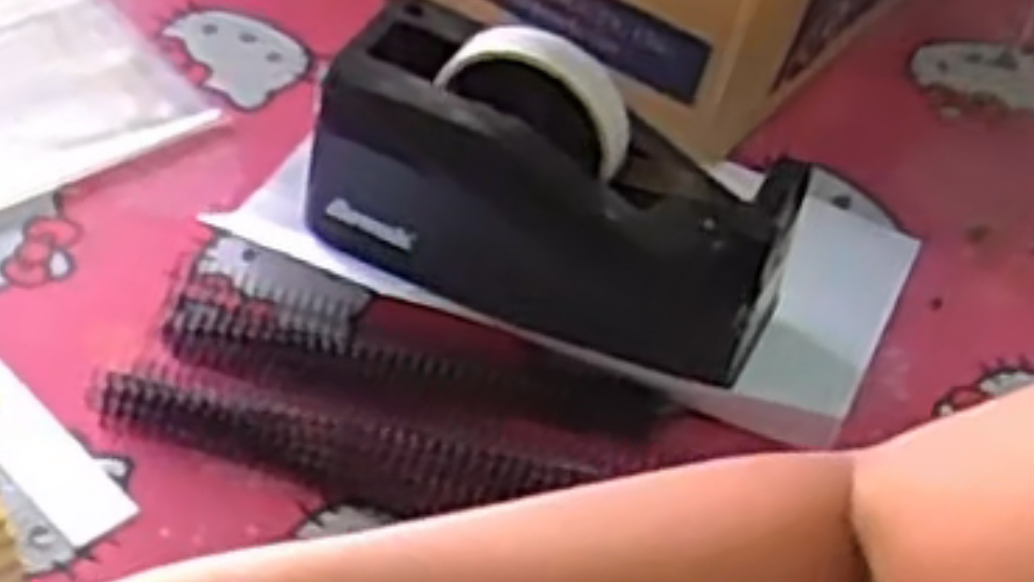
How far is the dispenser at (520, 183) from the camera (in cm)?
67.6
